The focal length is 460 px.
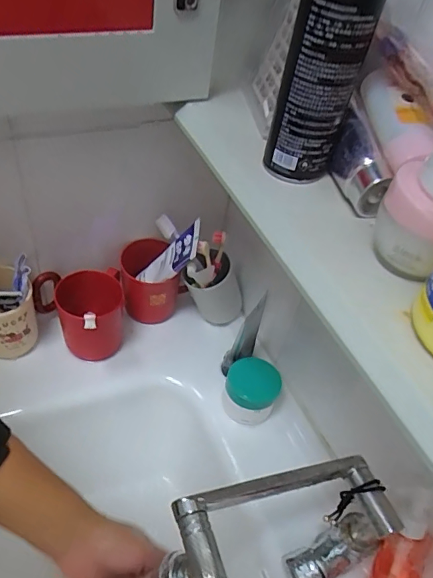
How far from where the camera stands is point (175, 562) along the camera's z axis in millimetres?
345

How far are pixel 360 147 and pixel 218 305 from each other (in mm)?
372

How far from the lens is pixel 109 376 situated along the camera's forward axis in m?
0.628

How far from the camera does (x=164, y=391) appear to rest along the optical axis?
2.072ft

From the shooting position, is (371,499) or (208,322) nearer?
(371,499)

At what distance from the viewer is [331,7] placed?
1.072ft

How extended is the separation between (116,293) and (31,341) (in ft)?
0.432

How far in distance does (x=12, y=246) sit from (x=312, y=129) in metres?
0.397

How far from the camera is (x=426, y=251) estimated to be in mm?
299

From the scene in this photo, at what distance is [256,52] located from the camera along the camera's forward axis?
0.487 metres

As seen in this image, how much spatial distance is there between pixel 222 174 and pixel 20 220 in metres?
0.291

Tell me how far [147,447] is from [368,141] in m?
0.451

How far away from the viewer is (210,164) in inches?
17.07

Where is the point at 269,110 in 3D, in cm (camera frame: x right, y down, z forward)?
(4.6, -15.6, 45.1)

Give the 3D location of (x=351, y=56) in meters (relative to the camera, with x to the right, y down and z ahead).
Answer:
(0.088, -0.150, 0.342)

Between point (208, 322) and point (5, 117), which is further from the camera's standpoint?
point (208, 322)

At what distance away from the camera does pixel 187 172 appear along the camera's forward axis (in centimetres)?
60.2

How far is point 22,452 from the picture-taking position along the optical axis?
1.223ft

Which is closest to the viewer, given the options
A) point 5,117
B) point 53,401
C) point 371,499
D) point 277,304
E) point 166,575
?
point 166,575

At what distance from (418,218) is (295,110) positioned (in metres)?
0.127

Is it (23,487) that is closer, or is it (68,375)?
(23,487)

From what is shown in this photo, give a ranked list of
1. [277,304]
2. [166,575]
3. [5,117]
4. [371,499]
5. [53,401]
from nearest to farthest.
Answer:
[166,575] → [371,499] → [5,117] → [53,401] → [277,304]

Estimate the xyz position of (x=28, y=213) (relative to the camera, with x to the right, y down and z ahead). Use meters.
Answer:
(-0.233, -0.088, 0.570)
